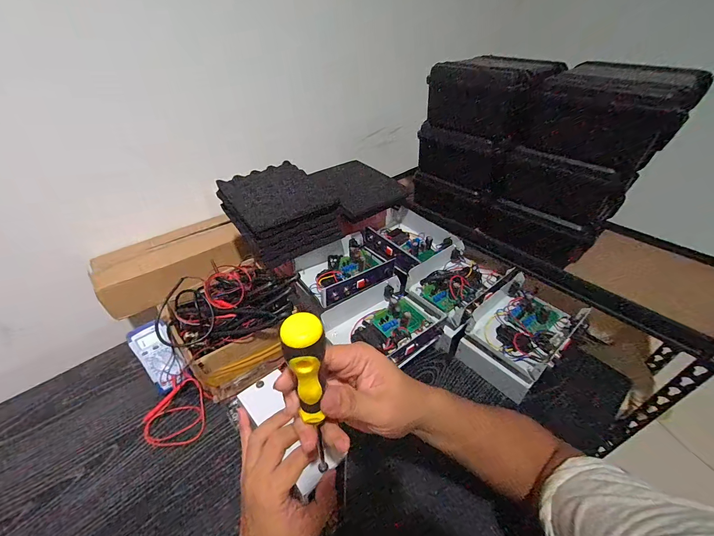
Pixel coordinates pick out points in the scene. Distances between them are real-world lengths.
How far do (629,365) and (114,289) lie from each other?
56.46 inches

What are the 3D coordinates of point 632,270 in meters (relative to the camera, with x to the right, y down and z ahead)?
(0.865, 0.008, 0.974)

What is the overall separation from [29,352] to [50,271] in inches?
10.20

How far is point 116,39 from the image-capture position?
0.704 meters

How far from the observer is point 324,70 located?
37.67 inches

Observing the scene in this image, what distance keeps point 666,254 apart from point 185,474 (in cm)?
119.8

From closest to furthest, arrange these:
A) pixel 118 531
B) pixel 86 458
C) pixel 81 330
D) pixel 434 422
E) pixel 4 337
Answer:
1. pixel 434 422
2. pixel 118 531
3. pixel 86 458
4. pixel 4 337
5. pixel 81 330

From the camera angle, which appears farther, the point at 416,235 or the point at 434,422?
the point at 416,235

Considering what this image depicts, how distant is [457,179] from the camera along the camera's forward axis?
0.841 metres

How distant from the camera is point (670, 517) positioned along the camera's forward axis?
9.82 inches

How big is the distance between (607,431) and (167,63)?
1.465 m

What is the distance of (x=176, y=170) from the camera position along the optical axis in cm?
87.4

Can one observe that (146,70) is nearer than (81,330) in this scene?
Yes

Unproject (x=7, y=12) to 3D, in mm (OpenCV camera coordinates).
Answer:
(-694, -505, 615)

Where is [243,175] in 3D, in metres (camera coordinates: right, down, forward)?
(-0.286, -0.232, 0.778)

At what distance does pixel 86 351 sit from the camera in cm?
107.0

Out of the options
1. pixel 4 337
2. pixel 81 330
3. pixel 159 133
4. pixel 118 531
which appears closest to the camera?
pixel 118 531

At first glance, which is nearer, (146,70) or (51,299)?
(146,70)

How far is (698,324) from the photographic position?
39.88 inches

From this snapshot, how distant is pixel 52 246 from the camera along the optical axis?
39.60 inches

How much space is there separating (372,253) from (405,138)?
44.1 cm

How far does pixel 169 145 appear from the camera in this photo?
2.749 ft

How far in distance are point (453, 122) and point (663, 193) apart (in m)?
0.444
